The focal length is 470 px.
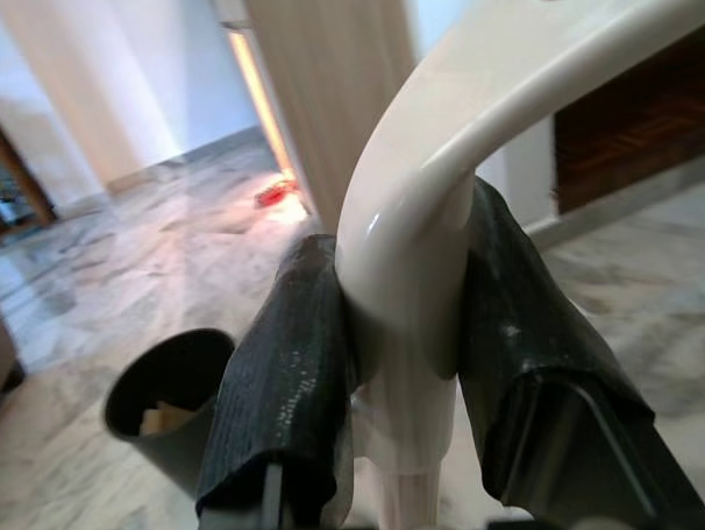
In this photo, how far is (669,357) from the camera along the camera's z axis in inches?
36.83

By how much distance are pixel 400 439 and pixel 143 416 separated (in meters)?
0.98

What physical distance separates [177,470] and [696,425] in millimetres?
933

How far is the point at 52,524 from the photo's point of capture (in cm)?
101.0

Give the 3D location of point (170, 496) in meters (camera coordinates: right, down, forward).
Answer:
(-0.378, 0.480, 0.978)

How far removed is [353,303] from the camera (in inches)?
2.90

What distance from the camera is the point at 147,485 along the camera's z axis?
1.02m

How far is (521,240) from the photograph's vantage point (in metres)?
0.08

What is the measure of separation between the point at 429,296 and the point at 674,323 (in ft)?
3.73

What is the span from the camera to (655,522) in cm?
9.5

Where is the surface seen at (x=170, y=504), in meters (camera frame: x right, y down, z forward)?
(-0.372, 0.489, 0.963)

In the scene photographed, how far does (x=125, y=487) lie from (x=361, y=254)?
119.0 cm

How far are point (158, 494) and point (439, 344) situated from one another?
111.4 centimetres

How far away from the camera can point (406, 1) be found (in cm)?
125.5

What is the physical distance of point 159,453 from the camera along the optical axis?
843 millimetres

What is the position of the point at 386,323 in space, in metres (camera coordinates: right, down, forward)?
(0.005, 0.009, 0.073)

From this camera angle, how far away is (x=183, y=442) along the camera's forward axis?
84.3 cm
